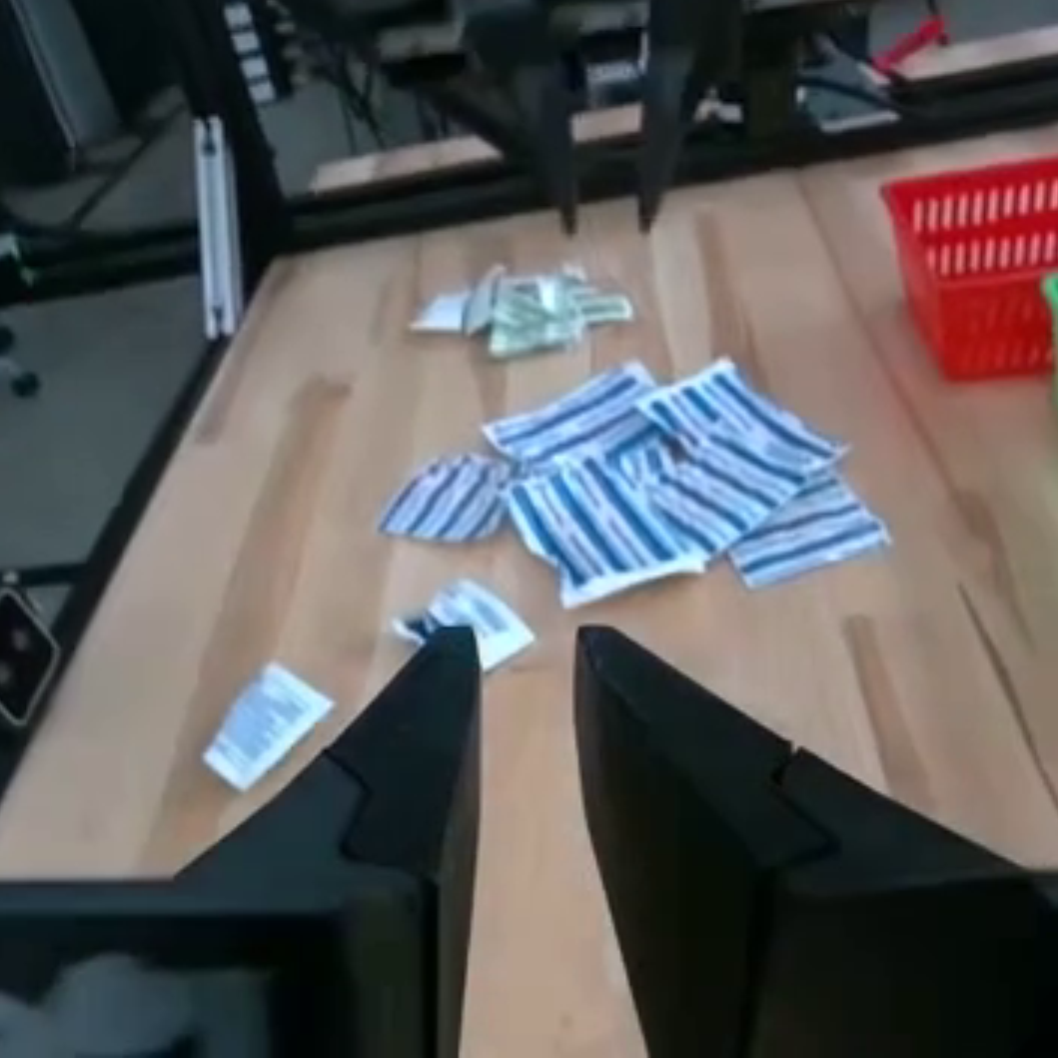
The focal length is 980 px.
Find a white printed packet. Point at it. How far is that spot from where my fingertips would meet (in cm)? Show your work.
Where the fingertips would meet: pixel (548, 680), depth ≈ 10.9 cm
White printed packet: pixel (283, 708), depth ≈ 37.1 cm
Ahead = object depth − fingertip depth = 37.1 − 10.9 = 26.2 cm
Right of the fingertips ≈ -7.5 cm
Down from the fingertips ≈ 5.5 cm
Total distance = √(ahead² + right² + down²) = √(26.2² + (-7.5)² + 5.5²) = 27.8 cm
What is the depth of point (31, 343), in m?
2.816
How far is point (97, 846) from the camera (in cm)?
34.6
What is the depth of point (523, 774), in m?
0.333
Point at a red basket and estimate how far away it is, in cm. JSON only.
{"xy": [1008, 223], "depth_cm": 48.5}
